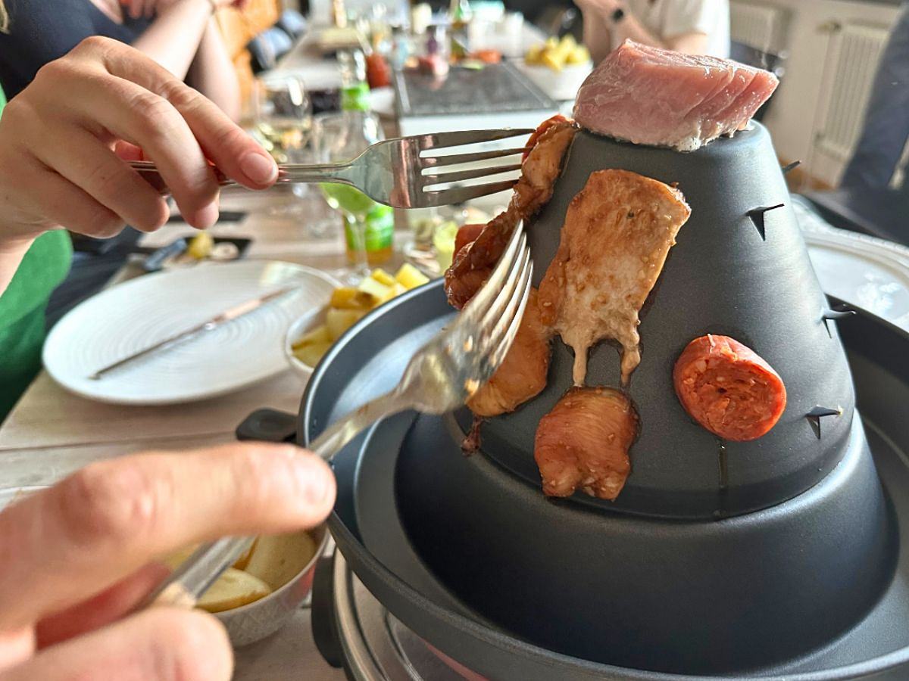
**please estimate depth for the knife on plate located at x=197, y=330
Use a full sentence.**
The camera is separated from the knife on plate located at x=197, y=330 by 70.4cm.

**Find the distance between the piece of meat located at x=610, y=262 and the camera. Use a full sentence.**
The range from the camera to the piece of meat located at x=610, y=262 is 38.3cm.

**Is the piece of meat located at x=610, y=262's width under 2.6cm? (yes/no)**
no

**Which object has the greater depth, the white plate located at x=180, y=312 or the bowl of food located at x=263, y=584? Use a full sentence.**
Of the white plate located at x=180, y=312 and the bowl of food located at x=263, y=584, the camera is farther from the white plate.

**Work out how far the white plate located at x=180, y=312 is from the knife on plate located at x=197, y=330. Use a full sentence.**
The actual distance between the white plate located at x=180, y=312 and the knife on plate located at x=197, y=330 is close to 5.2cm.

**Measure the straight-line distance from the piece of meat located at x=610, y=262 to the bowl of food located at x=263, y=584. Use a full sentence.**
Measured in 3D, the distance from the piece of meat located at x=610, y=262 to the bowl of food located at x=263, y=584 is 24.3cm.

